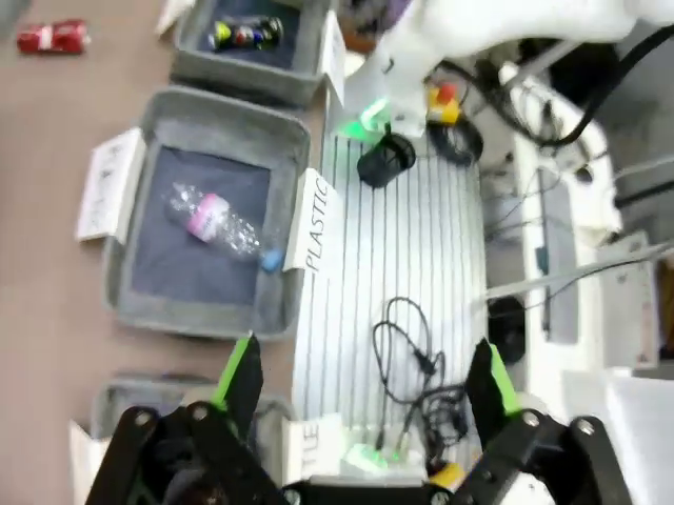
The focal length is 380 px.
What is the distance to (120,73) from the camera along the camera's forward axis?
47.3 centimetres

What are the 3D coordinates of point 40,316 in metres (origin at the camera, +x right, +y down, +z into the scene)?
(-0.376, 0.074, 0.376)

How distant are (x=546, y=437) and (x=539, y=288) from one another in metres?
0.739

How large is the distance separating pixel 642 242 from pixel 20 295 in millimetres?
1262

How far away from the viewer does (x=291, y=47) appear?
0.594 m

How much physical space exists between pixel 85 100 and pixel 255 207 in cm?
31.5

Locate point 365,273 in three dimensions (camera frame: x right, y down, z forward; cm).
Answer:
(5.5, 2.9, 74.3)

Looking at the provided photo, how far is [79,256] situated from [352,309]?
47.9 cm

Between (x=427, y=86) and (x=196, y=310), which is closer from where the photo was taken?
(x=196, y=310)

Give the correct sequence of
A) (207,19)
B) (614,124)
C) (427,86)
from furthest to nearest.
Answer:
(614,124) > (427,86) > (207,19)

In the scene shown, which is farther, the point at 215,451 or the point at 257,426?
the point at 257,426

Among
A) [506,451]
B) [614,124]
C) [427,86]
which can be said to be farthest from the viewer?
[614,124]

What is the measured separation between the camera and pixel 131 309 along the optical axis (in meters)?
0.403

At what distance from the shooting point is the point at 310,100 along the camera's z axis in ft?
1.747

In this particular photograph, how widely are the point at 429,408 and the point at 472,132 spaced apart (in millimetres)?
686

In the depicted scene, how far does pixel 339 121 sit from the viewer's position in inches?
30.80

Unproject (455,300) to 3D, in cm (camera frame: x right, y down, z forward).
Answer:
(26.3, 9.4, 82.2)

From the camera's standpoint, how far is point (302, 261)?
44.6 cm

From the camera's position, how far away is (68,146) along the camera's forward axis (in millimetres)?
426

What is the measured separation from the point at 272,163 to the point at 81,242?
11.43 inches

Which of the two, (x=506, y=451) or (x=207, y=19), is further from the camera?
(x=207, y=19)

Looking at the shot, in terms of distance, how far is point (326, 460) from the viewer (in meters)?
0.411

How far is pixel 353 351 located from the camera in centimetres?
69.3
